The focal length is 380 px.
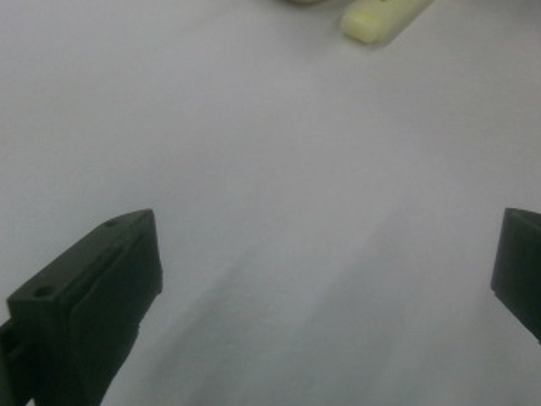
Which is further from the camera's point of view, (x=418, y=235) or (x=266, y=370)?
(x=418, y=235)

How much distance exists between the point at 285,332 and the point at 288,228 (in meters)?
0.038

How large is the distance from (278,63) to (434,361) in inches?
5.97

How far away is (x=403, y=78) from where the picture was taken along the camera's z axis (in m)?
0.185

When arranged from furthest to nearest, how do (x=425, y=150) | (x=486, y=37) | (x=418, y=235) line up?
(x=486, y=37) → (x=425, y=150) → (x=418, y=235)

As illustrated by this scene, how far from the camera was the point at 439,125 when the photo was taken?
168mm

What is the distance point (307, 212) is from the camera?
0.477 feet

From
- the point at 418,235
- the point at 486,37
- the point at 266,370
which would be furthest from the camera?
the point at 486,37

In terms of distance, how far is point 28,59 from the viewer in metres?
0.196

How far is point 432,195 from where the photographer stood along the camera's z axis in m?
0.149

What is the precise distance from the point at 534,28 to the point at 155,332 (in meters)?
0.251

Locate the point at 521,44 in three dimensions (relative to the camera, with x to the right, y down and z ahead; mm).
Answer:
(139, -88, 199)

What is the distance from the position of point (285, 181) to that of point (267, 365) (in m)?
0.070

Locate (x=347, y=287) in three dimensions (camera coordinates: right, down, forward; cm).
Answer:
(2.7, 2.9, 12.9)

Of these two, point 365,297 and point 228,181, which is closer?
point 365,297

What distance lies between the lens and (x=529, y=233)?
0.258 ft

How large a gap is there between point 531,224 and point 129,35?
0.207m

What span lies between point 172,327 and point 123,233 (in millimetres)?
54

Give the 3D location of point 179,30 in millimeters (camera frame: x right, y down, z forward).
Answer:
(-50, -95, 208)

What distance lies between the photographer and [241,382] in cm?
11.5

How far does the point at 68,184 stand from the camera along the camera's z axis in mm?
154

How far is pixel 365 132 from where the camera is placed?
167 mm

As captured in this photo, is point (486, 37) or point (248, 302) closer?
point (248, 302)
